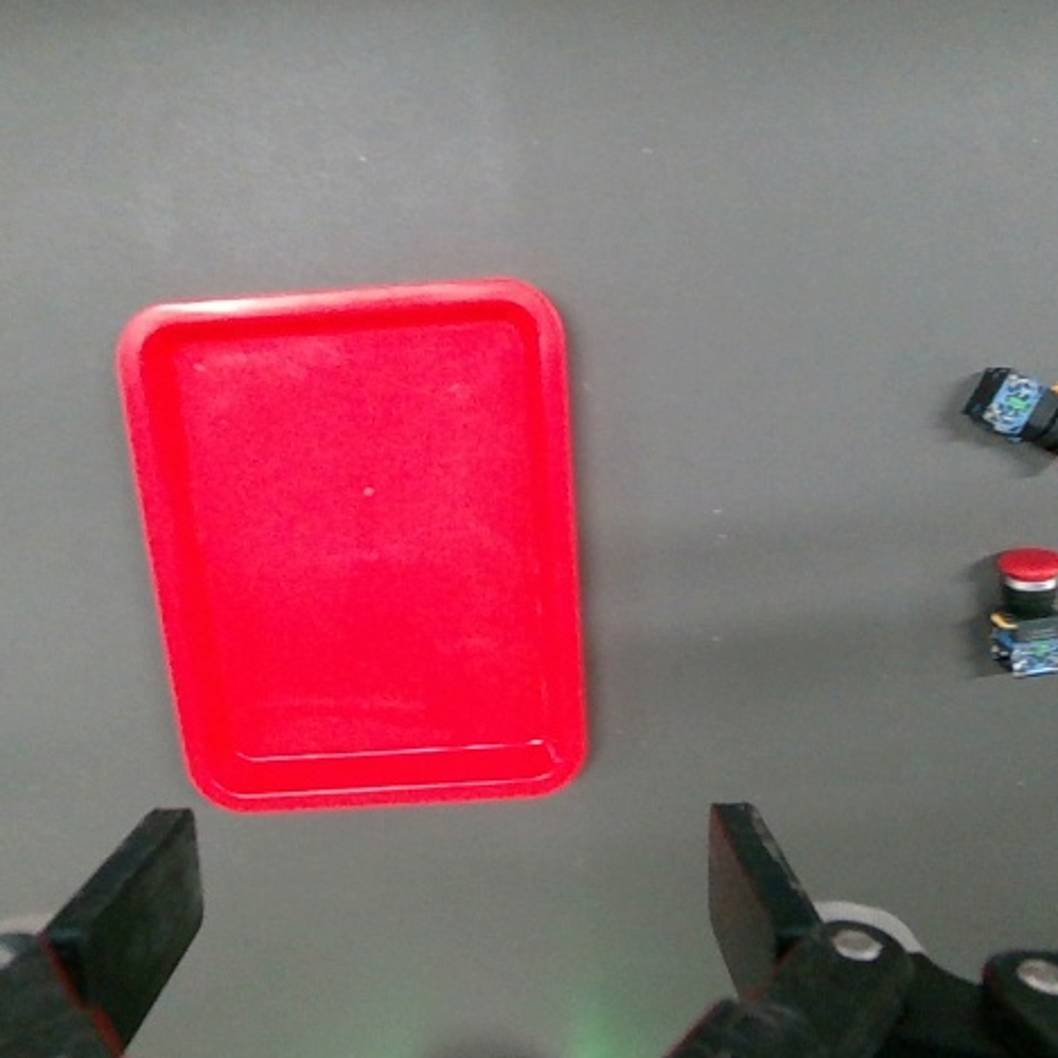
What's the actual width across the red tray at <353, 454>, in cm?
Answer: 26.5 cm
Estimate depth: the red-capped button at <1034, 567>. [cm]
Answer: 54.9 cm
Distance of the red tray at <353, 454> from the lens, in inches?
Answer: 21.8 in
